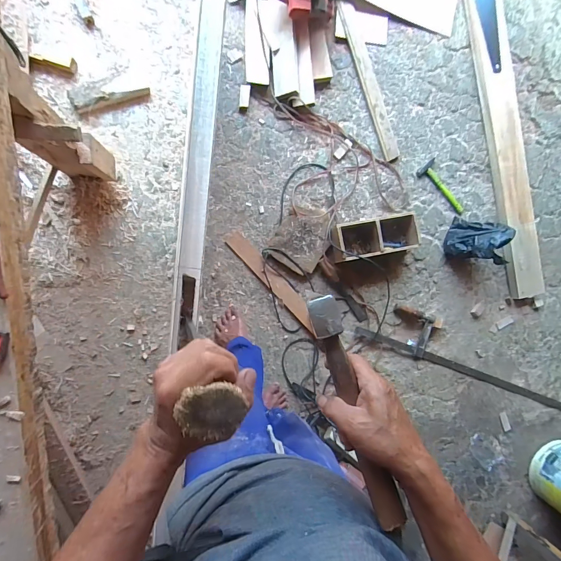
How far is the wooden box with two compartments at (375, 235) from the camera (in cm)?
124.6
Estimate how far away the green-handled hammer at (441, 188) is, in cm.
133.5
